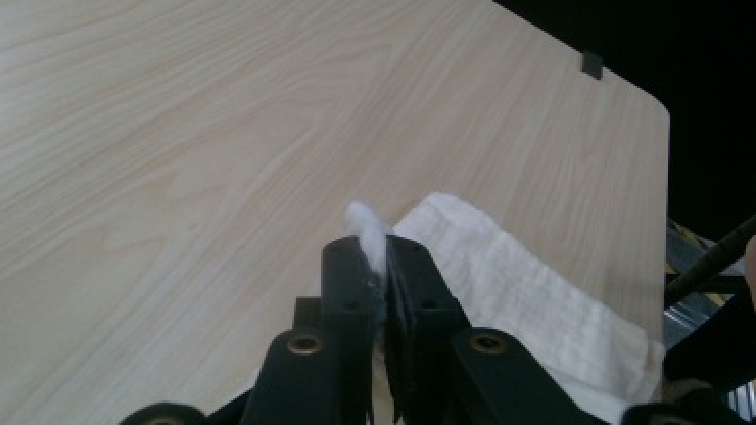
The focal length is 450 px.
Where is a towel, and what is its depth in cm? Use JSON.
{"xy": [530, 297], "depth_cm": 23.3}
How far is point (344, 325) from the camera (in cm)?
7.7
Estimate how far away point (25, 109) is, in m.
0.205
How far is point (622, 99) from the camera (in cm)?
40.9
